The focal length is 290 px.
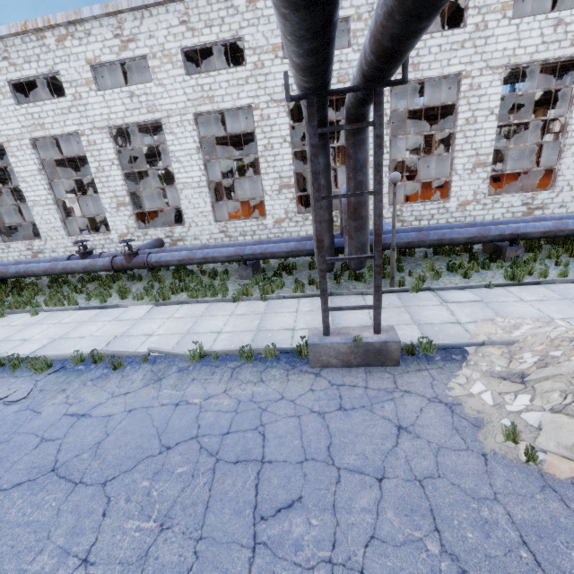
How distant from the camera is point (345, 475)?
12.2 feet

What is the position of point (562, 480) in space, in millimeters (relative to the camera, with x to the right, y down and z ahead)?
(3219, 2256, 3350)

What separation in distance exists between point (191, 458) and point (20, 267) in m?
13.8

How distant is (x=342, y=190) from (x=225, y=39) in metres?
9.05

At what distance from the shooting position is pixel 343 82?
492 inches

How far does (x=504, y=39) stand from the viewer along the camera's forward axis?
37.4 ft

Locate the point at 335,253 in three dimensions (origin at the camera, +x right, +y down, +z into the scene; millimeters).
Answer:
(1851, -1273, 10867)

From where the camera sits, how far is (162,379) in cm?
604

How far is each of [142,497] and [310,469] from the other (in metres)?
2.24

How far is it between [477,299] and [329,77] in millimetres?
6724

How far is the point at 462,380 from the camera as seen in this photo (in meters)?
5.01

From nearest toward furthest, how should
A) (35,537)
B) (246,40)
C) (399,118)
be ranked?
(35,537), (246,40), (399,118)

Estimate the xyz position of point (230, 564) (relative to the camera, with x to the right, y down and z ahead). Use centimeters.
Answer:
(-58, 290, 299)

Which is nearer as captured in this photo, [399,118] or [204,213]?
[204,213]

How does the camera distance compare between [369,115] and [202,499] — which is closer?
[202,499]

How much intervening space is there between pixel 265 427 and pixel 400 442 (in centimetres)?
203

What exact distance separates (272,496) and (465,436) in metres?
2.81

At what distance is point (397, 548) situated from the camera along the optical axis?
9.74ft

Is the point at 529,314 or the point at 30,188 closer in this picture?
the point at 529,314

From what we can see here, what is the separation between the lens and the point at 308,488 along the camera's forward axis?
363 centimetres

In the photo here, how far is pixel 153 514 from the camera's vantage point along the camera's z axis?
11.6 feet

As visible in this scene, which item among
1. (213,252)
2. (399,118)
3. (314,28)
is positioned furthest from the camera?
(399,118)

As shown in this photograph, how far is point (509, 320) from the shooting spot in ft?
21.7
